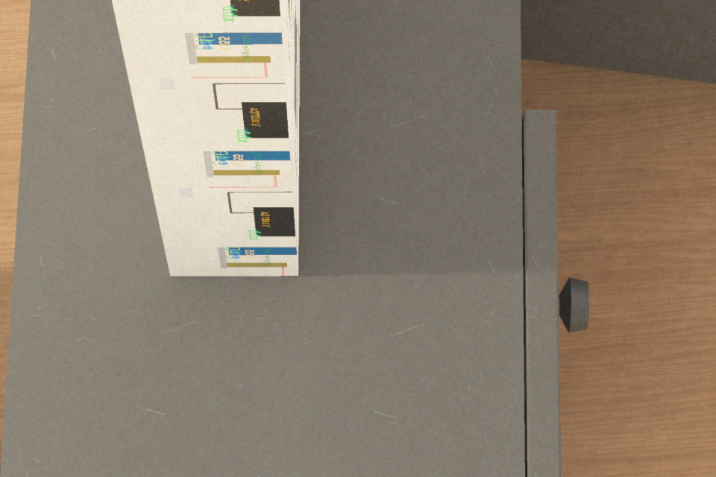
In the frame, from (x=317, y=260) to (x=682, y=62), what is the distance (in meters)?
0.458

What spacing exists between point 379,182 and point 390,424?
0.353 ft

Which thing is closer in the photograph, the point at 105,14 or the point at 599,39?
the point at 105,14

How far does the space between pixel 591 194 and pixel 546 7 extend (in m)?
0.117

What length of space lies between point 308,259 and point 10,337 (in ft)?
0.425

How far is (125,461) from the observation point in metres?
1.041

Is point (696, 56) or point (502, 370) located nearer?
point (502, 370)

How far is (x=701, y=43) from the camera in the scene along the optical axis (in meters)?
1.438

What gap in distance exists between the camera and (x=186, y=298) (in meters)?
1.065

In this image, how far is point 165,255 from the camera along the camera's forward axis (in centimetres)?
107.2

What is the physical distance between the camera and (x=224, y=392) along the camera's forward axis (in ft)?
3.449

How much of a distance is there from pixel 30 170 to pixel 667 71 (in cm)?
51.2

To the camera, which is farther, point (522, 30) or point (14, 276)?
point (522, 30)

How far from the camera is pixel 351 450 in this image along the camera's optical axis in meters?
1.043

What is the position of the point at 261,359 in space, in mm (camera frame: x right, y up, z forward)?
(-40, -51, 1056)

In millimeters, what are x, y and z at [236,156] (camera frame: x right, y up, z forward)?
(-45, 30, 942)

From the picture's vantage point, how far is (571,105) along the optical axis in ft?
4.869

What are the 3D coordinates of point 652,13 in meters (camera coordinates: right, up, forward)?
(0.164, 0.126, 1.410)

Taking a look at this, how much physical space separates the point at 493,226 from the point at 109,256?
164mm

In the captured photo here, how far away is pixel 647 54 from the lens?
1.462 m

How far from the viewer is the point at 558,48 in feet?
4.827
